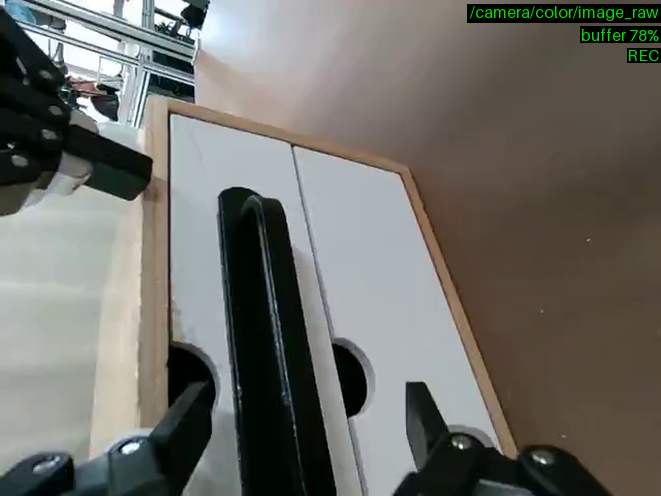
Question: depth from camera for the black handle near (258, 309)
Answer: Approx. 7.3in

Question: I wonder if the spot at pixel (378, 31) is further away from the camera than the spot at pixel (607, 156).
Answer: Yes

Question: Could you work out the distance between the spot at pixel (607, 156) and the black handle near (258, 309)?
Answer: Approx. 7.9in

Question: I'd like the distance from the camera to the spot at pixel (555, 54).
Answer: Approx. 9.7in

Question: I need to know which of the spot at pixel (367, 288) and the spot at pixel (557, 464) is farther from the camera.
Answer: The spot at pixel (367, 288)

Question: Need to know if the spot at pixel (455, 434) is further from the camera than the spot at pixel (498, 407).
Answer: No

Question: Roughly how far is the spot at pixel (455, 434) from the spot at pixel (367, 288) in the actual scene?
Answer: Approx. 5.7in

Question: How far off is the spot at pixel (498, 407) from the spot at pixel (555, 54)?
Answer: Approx. 8.8in

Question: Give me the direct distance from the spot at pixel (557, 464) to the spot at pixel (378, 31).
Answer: Approx. 16.6in

